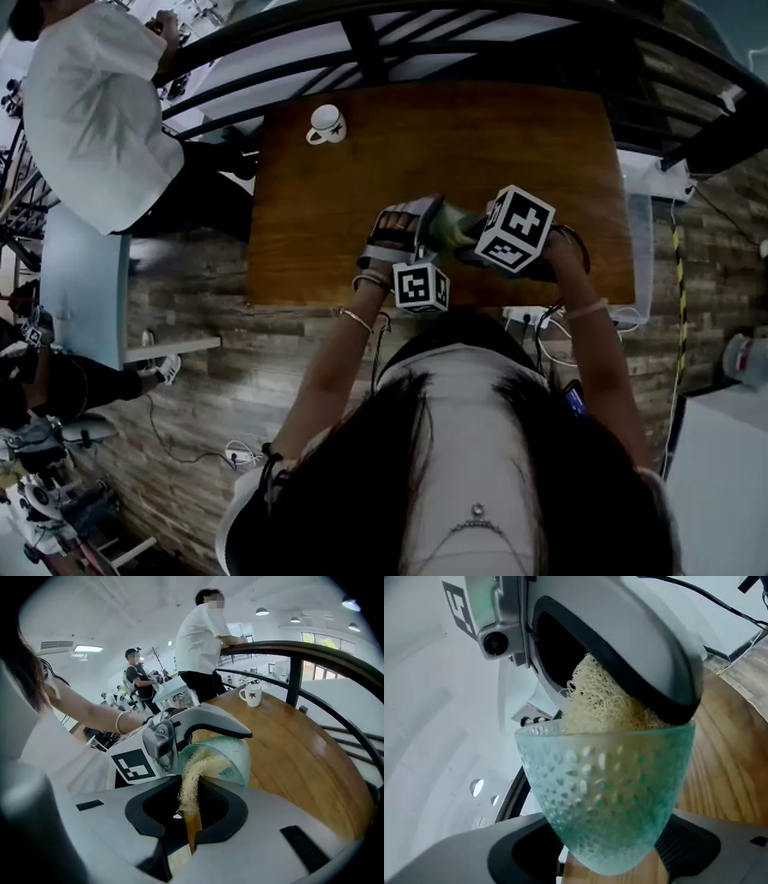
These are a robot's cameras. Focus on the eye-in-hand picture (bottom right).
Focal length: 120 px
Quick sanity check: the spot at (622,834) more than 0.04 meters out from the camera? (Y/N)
Y.
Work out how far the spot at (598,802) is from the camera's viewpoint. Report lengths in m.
Roughly 0.053 meters.
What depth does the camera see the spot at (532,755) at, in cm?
Roughly 6.7 centimeters.
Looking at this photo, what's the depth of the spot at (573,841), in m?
Roughly 0.071 meters.
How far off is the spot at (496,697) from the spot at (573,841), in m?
Roughly 2.720 meters.
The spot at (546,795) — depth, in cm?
Roughly 7.0 centimeters.
